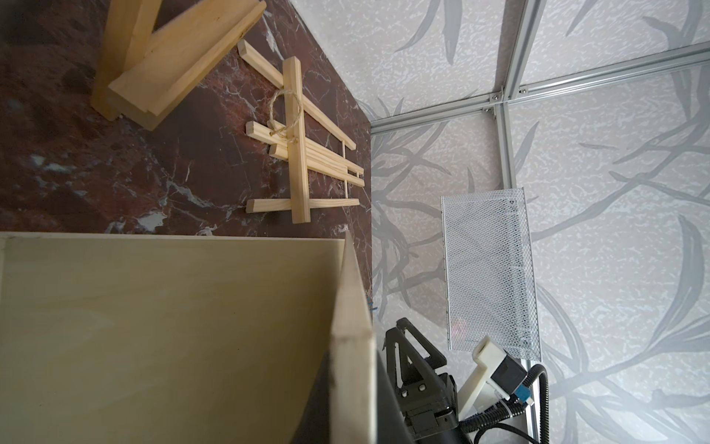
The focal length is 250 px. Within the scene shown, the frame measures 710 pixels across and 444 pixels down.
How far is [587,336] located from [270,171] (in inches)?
29.78

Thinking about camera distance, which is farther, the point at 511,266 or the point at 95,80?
the point at 511,266

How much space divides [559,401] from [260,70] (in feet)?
2.838

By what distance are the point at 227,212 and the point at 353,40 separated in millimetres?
457

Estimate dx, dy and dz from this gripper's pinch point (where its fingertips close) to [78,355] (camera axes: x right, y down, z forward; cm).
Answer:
(-17.8, 3.1, 6.6)

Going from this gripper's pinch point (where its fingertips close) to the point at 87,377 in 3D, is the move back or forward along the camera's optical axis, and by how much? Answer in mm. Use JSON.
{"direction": "forward", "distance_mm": 68}

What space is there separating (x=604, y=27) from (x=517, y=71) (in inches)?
6.07

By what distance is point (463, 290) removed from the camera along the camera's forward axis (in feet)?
2.204

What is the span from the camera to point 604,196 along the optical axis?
59.3cm

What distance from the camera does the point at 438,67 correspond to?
612mm

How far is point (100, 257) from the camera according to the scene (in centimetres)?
17.4

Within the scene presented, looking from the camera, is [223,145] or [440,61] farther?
[440,61]

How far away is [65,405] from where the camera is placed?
154mm

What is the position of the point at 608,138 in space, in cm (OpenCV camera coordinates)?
(62.0, -18.8, 60.5)

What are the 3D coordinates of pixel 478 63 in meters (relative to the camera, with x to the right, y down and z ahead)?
(0.300, -0.354, 0.599)

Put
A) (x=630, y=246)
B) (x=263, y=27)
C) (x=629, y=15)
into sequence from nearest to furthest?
(x=263, y=27) < (x=629, y=15) < (x=630, y=246)

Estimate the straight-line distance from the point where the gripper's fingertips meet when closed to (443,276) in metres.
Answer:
0.673

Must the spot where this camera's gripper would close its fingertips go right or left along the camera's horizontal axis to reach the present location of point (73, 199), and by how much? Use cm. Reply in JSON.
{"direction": "left", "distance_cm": 18.9}

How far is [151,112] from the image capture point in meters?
0.162

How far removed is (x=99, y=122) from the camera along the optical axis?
0.598 ft

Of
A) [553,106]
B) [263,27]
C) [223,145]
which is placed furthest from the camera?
[553,106]

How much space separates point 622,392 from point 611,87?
2.167 feet

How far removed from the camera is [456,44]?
551 millimetres

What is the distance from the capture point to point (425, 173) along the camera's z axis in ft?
2.521

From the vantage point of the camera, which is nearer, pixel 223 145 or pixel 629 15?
pixel 223 145

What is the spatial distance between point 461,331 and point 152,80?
0.673 metres

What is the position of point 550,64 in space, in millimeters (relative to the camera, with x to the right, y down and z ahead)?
(473, -351, 596)
